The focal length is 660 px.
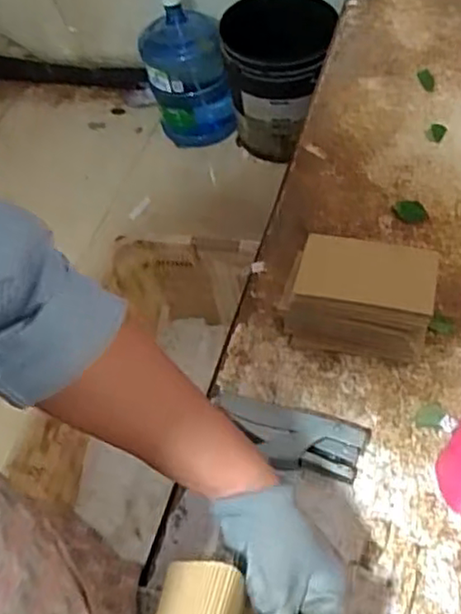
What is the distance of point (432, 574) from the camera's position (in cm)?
57.1

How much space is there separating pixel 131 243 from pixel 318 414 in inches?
34.73

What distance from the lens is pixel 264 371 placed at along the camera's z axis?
0.701m

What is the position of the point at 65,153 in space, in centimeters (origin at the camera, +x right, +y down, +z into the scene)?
(-53.7, -51.1, 217.5)

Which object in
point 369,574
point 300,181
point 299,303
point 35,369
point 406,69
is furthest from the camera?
point 406,69

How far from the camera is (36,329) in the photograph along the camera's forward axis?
438 mm

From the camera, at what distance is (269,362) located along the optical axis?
70.5 centimetres

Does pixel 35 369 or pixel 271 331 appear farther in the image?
pixel 271 331

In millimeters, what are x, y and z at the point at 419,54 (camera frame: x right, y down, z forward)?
(285, -384, 938)

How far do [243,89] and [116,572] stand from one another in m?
1.409

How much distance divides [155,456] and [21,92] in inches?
81.00

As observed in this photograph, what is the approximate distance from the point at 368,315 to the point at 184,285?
930 mm

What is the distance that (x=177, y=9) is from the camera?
5.601 ft

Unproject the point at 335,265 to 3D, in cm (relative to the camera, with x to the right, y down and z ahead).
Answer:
(10.6, -4.3, 65.6)

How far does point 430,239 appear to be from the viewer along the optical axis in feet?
2.500

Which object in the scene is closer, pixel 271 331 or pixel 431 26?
pixel 271 331

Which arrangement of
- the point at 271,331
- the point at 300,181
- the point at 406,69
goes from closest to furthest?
the point at 271,331, the point at 300,181, the point at 406,69

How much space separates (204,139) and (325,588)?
1.619 metres

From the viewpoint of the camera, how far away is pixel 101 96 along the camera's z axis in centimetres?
215.1

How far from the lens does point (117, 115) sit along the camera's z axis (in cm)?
209.6

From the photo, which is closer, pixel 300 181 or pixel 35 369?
pixel 35 369

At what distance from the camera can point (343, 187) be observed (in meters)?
0.813

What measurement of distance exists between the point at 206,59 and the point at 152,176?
1.378ft
